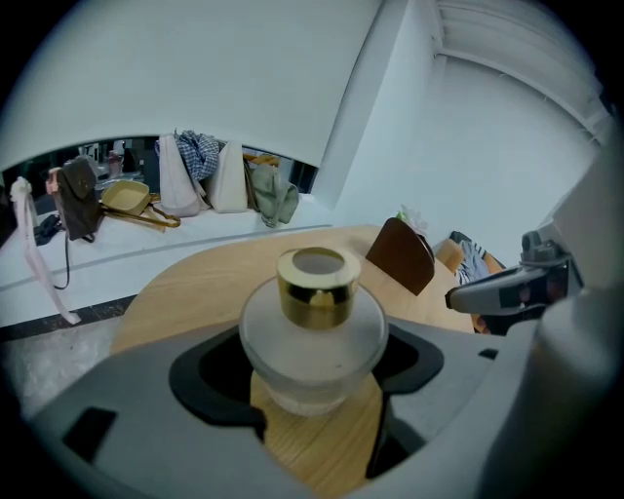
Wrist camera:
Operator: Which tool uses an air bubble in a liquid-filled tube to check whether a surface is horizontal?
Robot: A spirit level
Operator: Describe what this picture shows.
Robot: A gripper holds a frosted jar with a gold-colored collar over a wooden table, with bags and cloths lined up on a white ledge in the background.
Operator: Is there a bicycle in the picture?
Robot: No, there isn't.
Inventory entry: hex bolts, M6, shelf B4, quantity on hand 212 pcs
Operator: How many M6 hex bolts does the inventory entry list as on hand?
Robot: 212 pcs
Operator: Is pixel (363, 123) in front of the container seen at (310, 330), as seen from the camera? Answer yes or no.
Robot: No
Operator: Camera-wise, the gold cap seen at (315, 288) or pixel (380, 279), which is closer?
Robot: Between the gold cap seen at (315, 288) and pixel (380, 279), the one closer to the camera is the gold cap seen at (315, 288).
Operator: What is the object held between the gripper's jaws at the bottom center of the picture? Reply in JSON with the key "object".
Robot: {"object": "frosted jar with a shiny metallic collar"}
